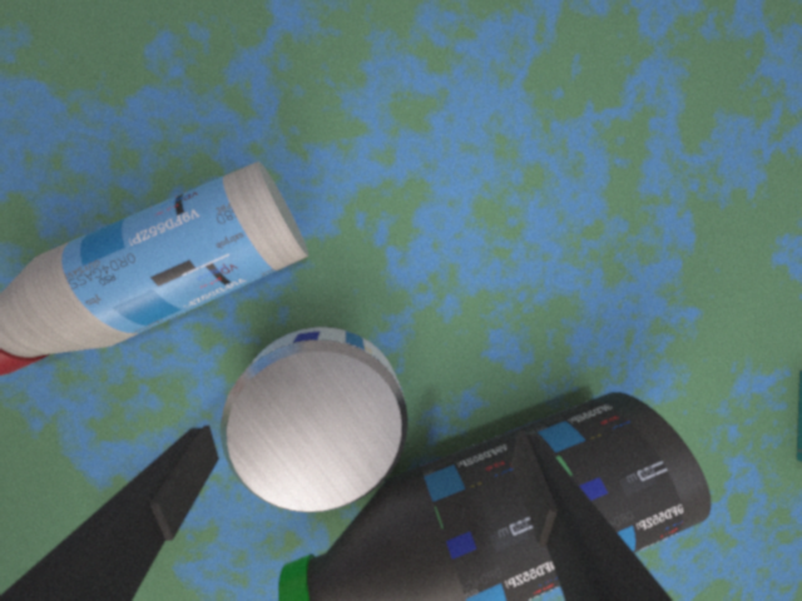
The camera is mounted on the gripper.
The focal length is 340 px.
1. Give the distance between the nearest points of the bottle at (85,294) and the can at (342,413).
~1.2 in
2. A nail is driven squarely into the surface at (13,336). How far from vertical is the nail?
~24 degrees
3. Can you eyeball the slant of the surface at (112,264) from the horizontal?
~10 degrees
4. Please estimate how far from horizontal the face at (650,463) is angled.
~37 degrees
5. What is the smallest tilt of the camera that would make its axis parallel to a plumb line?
~12 degrees
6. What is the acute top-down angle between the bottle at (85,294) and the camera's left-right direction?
~25 degrees
